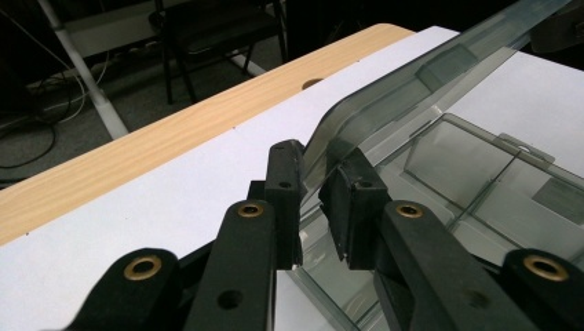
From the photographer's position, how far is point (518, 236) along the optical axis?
218 millimetres

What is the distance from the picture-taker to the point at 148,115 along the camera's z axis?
4.597 ft

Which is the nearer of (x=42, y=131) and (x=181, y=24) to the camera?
(x=181, y=24)

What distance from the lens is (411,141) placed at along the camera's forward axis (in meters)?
0.249

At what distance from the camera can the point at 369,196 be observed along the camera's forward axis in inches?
3.19

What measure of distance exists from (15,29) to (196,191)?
5.498 ft

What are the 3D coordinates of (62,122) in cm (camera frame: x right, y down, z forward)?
(-105.6, -20.1, 136.5)

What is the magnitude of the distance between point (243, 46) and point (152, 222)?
0.946 m

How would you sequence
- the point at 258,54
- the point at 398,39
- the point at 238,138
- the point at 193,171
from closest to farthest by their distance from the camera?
the point at 193,171 → the point at 238,138 → the point at 398,39 → the point at 258,54

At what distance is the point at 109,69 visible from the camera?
1684mm

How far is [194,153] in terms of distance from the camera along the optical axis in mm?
299

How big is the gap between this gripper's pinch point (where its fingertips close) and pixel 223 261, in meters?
0.061

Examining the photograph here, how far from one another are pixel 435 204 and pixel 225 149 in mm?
200

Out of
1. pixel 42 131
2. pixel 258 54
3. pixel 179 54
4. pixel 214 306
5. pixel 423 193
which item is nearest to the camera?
pixel 214 306

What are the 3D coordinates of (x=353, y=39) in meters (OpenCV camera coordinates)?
(0.104, -0.215, 0.507)

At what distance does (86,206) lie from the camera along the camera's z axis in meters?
0.258

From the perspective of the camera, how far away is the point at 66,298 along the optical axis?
20.4 centimetres

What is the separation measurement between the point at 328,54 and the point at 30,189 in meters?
0.418

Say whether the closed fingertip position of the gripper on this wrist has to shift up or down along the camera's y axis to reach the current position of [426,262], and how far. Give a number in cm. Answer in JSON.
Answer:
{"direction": "down", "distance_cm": 1.7}

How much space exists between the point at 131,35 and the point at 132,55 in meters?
0.521

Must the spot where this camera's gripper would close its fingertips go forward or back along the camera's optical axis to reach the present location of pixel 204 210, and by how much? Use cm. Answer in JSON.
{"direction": "forward", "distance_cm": 14.0}

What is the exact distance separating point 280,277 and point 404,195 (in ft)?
0.411

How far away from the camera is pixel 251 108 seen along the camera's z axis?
38.3 centimetres

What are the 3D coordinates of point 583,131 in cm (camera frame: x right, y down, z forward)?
(30.0, -3.5, 30.6)

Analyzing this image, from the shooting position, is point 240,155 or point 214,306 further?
point 240,155

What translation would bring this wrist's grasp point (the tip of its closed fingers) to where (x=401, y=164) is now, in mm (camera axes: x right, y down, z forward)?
(90, -3, 160)

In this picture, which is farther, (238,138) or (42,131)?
(42,131)
